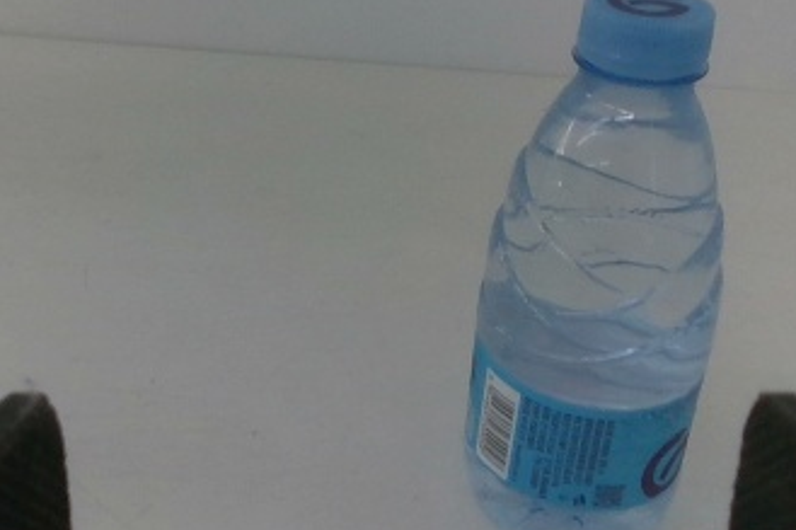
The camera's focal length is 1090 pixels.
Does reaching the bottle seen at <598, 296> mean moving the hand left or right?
Right
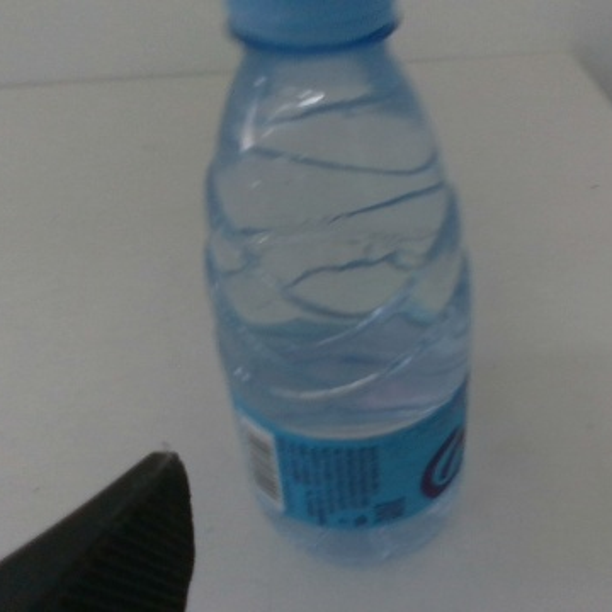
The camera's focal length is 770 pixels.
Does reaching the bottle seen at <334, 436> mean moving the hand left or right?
Left
